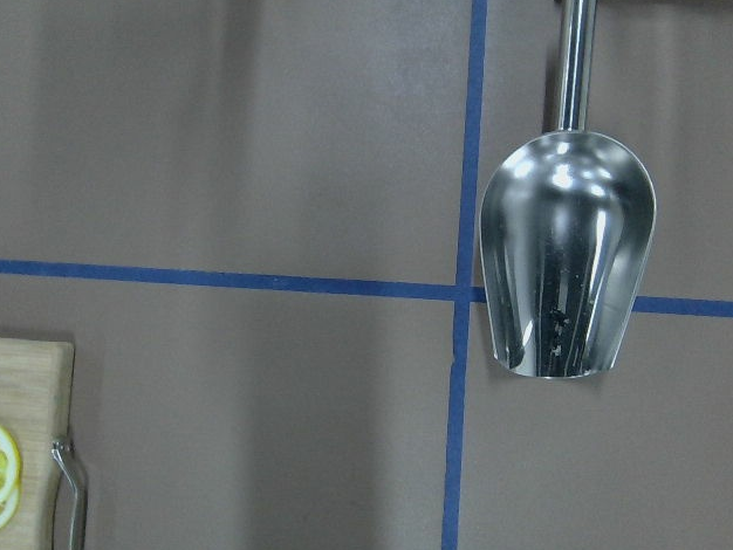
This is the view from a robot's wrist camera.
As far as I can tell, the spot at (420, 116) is 357mm from the camera.
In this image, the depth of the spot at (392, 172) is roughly 357mm.
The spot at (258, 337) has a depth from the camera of 361mm.
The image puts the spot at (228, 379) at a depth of 361mm.
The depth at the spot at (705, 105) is 339mm.
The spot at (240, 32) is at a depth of 372mm.
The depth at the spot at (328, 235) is 359mm.
